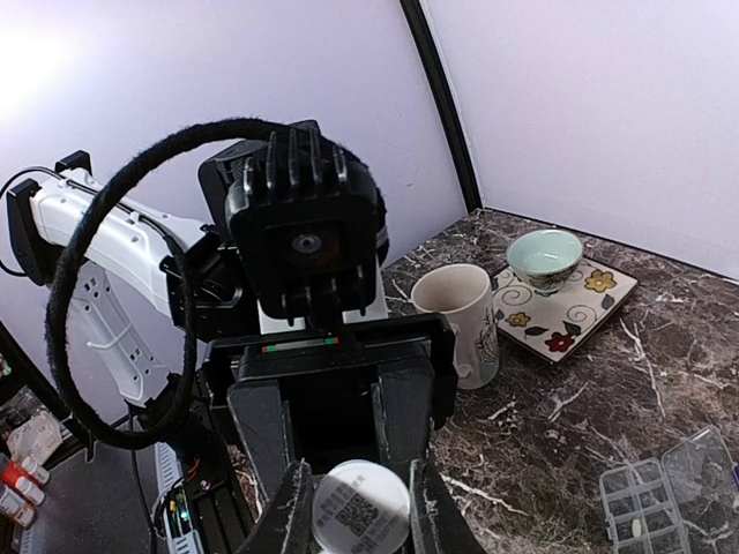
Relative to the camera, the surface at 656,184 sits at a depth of 19 inches.
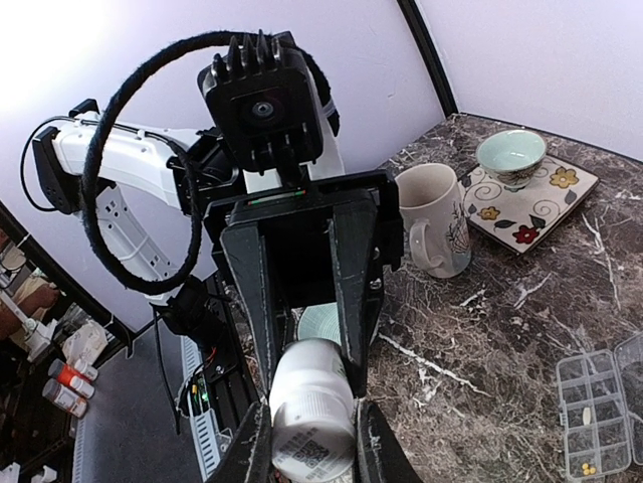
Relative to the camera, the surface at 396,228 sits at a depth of 7 inches.
